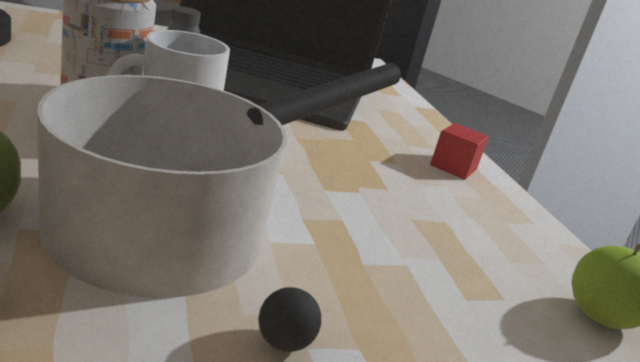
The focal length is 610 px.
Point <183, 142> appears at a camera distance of 525 millimetres.
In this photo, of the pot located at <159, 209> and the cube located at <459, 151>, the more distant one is the cube.
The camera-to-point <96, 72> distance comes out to 572 millimetres.
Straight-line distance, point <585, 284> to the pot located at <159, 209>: 329 millimetres.
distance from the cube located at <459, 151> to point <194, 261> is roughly 391 millimetres
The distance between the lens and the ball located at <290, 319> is 360 millimetres.
